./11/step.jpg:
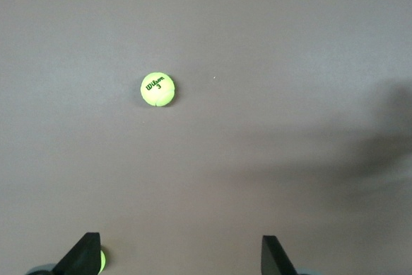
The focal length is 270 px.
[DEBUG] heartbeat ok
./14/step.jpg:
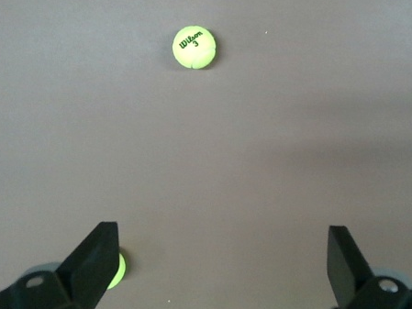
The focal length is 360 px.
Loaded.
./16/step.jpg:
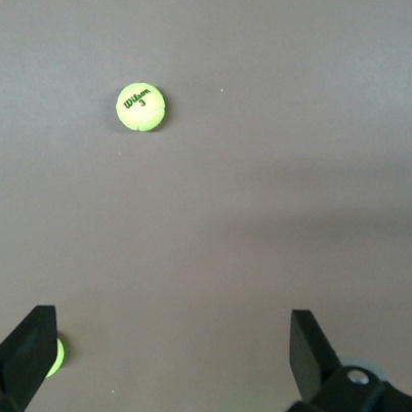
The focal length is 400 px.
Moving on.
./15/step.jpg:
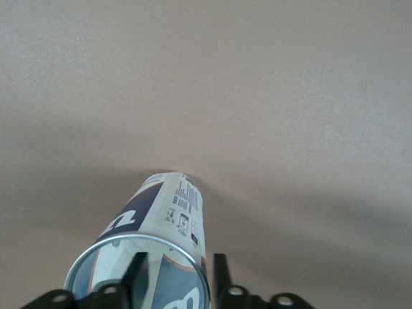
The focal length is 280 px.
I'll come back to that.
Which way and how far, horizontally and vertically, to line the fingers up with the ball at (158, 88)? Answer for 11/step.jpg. For a straight-on approach to the ball at (158, 88), shift the end effector 6.9 cm left and 14.3 cm up.
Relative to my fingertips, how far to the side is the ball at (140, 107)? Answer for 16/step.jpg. The horizontal offset in the image from the tool tip to the ball at (140, 107) is 7.0 cm left.
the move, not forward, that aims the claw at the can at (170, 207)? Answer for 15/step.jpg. The end effector points straight at the can at (170, 207) after shifting 0.9 cm left and 3.6 cm up.
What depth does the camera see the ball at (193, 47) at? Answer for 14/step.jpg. The camera is separated from the ball at (193, 47) by 54.9 cm.
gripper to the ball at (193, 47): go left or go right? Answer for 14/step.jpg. Horizontally, the ball at (193, 47) is offset from the gripper to the left.
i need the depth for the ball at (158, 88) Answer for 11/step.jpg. The camera is separated from the ball at (158, 88) by 53.6 cm.
